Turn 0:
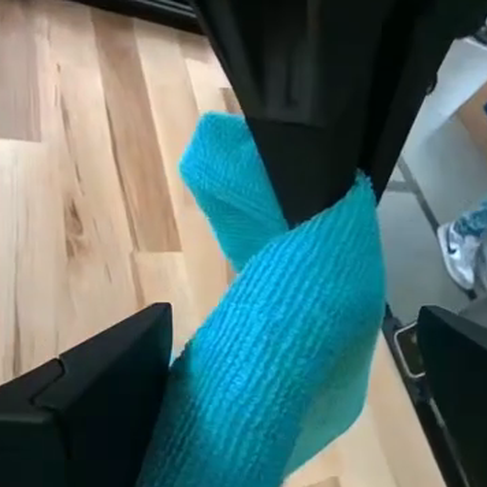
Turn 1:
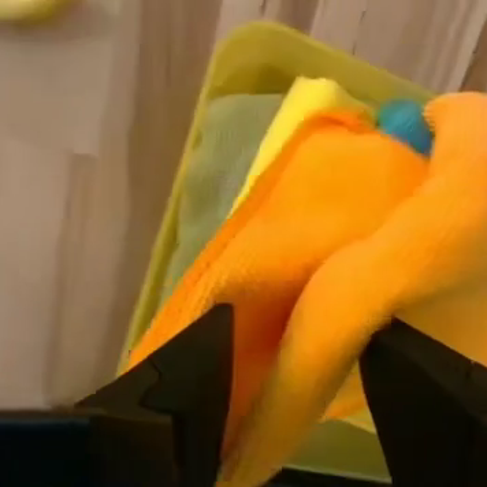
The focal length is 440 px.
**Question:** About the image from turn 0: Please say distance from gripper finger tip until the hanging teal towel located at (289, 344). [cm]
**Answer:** 2.7 centimetres

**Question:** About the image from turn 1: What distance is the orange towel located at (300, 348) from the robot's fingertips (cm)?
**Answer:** 2.1 centimetres

